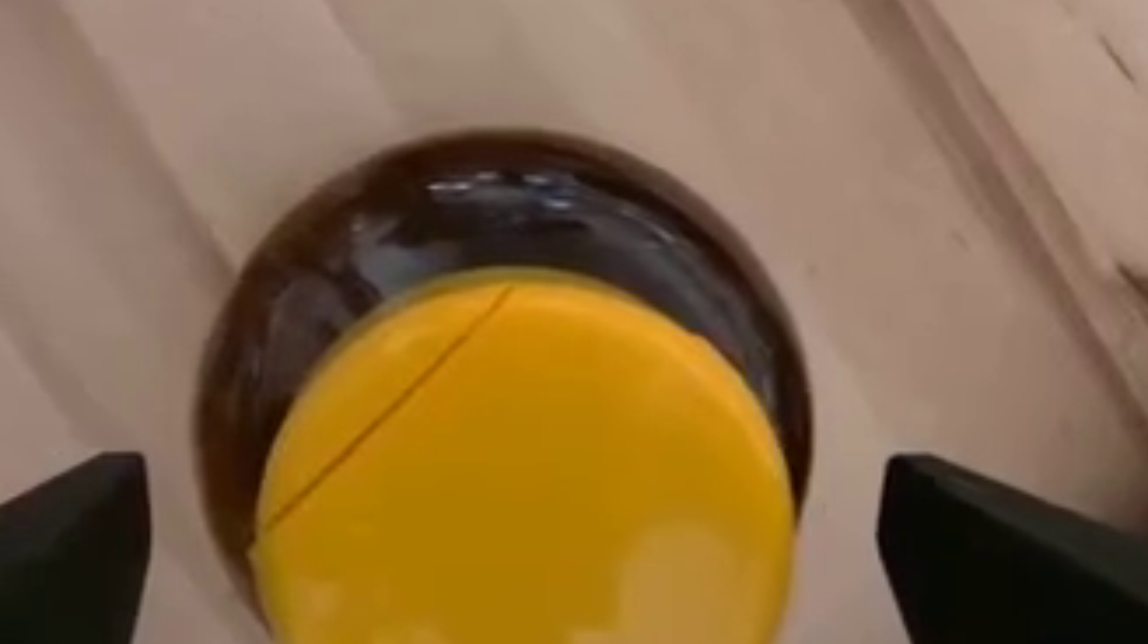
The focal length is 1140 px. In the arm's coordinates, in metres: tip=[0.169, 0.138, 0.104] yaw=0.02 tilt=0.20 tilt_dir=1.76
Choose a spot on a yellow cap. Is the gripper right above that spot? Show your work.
Yellow cap: pixel (519, 523)
Where the gripper would land: (531, 498)
Offset right in the image: about -0.001 m
Offset up in the image: about 0.001 m
Image right, in the arm's axes = (cos(yaw), sin(yaw)) = (cos(0.02), sin(0.02)) = (1.000, 0.020)
Image up, in the arm's axes = (-sin(yaw), cos(yaw)) = (-0.020, 1.000)
Move = offset right * image right + offset up * image up = -0.001 * (1.000, 0.020) + 0.001 * (-0.020, 1.000) = (-0.001, 0.001) m
Target = tip + move = (0.169, 0.138) + (-0.001, 0.001) = (0.168, 0.139) m
Length of the move = sqrt((-0.001)^2 + 0.001^2) = 0.001 m
Lined up (within 0.02 m)? 0.001 < 0.02, so yes
